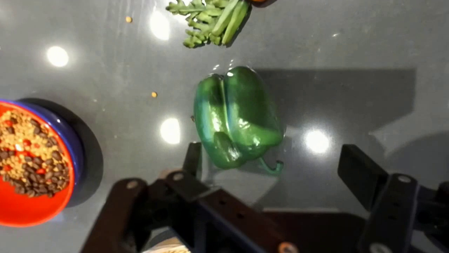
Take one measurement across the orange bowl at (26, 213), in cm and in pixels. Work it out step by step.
Physical size ≈ 12.3 cm
Opposite edges: (42, 108), (42, 223)
Size in the image = 223 - 108 = 115 px
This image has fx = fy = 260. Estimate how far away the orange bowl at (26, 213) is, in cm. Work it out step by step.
Distance = focal length × physical size / size in the image = 260 × 12.3 / 115 = 27.8 cm
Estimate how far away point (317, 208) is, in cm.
31.3
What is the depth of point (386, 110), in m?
0.272
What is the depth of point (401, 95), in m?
0.266
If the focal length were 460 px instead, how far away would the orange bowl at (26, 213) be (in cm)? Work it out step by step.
Distance = focal length × physical size / size in the image = 460 × 12.3 / 115 = 49.2 cm
